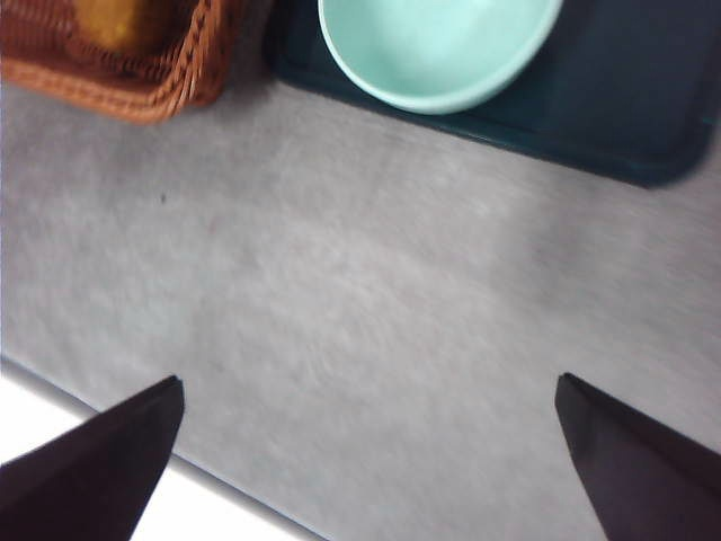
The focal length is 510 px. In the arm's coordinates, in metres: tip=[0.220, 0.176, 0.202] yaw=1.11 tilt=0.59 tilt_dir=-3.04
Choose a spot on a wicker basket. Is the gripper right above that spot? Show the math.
Wicker basket: at (49, 59)
Where the gripper would land: (472, 357)
Error right in the picture ≈ -0.276 m
Error up in the picture ≈ 0.196 m
Picture right, in the arm's axes = (cos(yaw), sin(yaw)) = (cos(1.11), sin(1.11)) = (0.445, 0.896)
Picture up, in the arm's axes = (-sin(yaw), cos(yaw)) = (-0.896, 0.445)
Move = error right × picture right + error up × picture up = -0.276 × (0.445, 0.896) + 0.196 × (-0.896, 0.445) = (-0.298, -0.160) m
Goal = tip + move = (0.220, 0.176) + (-0.298, -0.160) = (-0.078, 0.016) m
Distance to move = √((-0.298)² + (-0.160)²) = 0.338 m
Lined up (within 0.02 m)? 0.338 ≥ 0.02, so no
